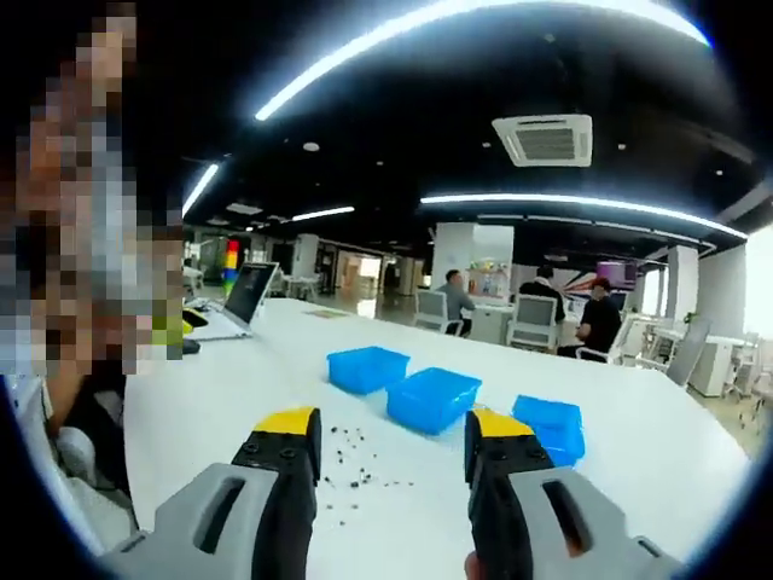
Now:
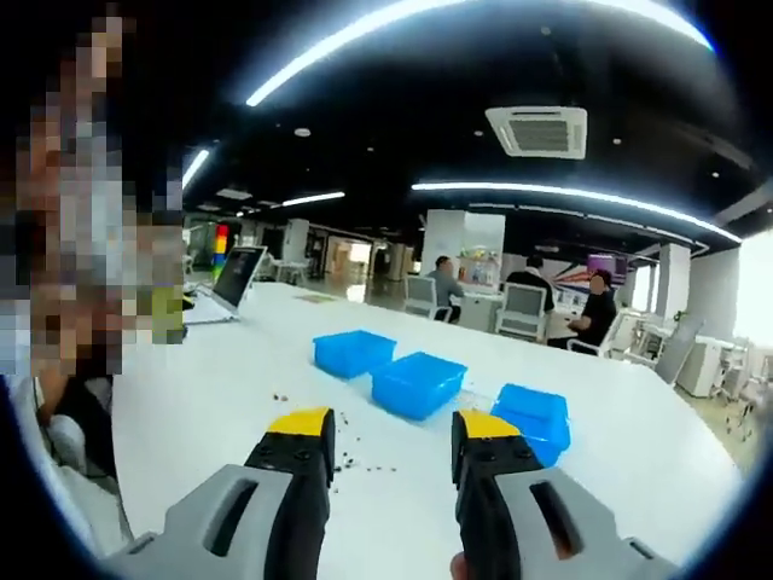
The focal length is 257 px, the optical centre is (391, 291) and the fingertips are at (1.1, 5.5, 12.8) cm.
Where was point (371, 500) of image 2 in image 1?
[388, 515]
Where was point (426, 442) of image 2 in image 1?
[442, 457]
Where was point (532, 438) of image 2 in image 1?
[546, 447]
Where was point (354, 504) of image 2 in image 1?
[370, 517]
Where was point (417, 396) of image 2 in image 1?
[432, 411]
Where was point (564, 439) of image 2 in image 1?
[579, 447]
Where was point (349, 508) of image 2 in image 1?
[365, 520]
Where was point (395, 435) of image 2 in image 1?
[411, 451]
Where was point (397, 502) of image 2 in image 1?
[414, 515]
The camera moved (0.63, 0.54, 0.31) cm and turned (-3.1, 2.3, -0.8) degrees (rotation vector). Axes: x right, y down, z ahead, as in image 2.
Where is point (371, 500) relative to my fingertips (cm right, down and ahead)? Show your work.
Same point in image 1: (388, 515)
Lens distortion: too large to triangulate
Depth ≈ 19.4 cm
Right of the camera ≈ -2.1 cm
Down from the camera ≈ 21.1 cm
From the fingertips = (right, down, depth) - fingertips = (-2.1, 21.1, 19.4) - (1.1, 5.5, 12.8) = (-3.2, 15.6, 6.6) cm
Is that point where the fingertips would close? no
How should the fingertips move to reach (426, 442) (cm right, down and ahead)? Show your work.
Same point in image 1: (442, 457)
Lens distortion: too large to triangulate
Depth ≈ 30.9 cm
Right of the camera ≈ 4.9 cm
Down from the camera ≈ 20.9 cm
From the fingertips = (right, down, depth) - fingertips = (4.9, 20.9, 30.9) - (1.1, 5.5, 12.8) = (3.8, 15.4, 18.1) cm
Is that point where the fingertips would close? no
